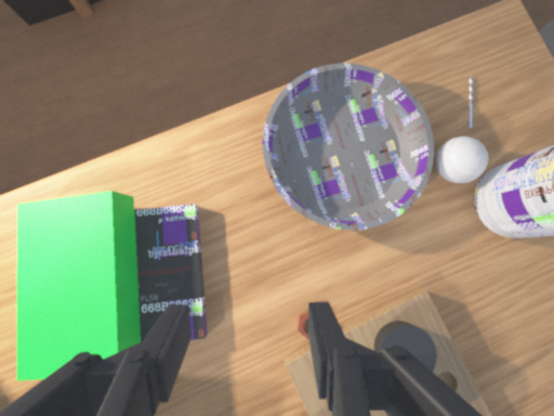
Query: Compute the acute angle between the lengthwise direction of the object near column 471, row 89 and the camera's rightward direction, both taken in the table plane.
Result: 85 deg.
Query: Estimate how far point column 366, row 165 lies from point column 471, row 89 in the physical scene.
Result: 130 mm.
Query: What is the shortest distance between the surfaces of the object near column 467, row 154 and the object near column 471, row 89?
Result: 26 mm.
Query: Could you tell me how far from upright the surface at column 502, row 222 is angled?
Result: 0 deg.
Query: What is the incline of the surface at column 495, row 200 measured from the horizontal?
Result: 90 deg.
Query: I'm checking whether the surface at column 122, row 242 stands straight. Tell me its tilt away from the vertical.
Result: 10 deg.
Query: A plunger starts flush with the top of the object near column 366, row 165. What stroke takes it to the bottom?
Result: 22 mm.
